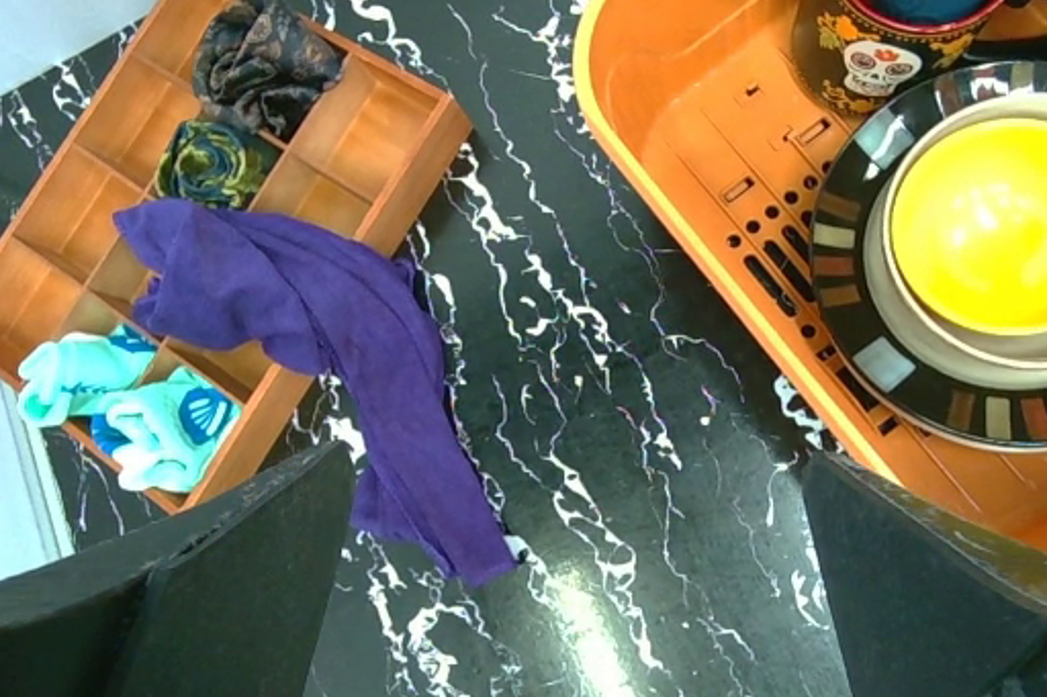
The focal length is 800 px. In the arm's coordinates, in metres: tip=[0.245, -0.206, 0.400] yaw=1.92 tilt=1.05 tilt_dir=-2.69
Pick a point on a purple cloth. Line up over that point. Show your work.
Purple cloth: pixel (272, 279)
Spot straight below the gripper: (677, 497)
Offset right in the picture: about -0.258 m
Offset up in the picture: about 0.136 m
Picture right, in the arm's axes = (cos(yaw), sin(yaw)) = (cos(1.92), sin(1.92)) = (-0.342, 0.940)
Picture up, in the arm's axes = (-sin(yaw), cos(yaw)) = (-0.940, -0.342)
Move = offset right * picture right + offset up * picture up = -0.258 * (-0.342, 0.940) + 0.136 * (-0.940, -0.342) = (-0.040, -0.289) m
Target = tip + move = (0.245, -0.206) + (-0.040, -0.289) = (0.205, -0.495) m
Distance to move = sqrt((-0.040)^2 + (-0.289)^2) = 0.292 m
Lined up to begin with (within 0.02 m)? 0.292 >= 0.02, so no
